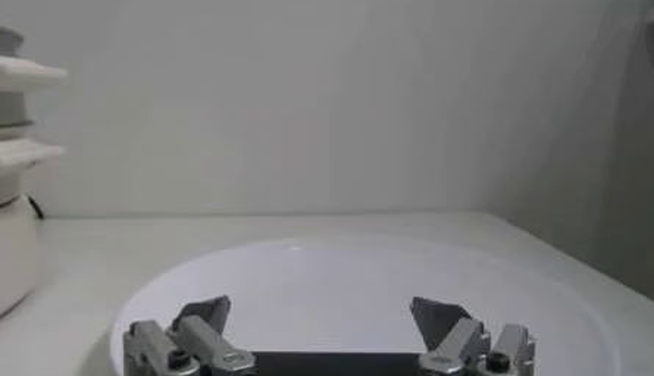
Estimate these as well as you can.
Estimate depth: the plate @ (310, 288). 433 mm
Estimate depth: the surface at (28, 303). 398 mm
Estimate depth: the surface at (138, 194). 681 mm
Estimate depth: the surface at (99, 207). 678 mm
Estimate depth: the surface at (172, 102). 660 mm
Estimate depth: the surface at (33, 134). 649 mm
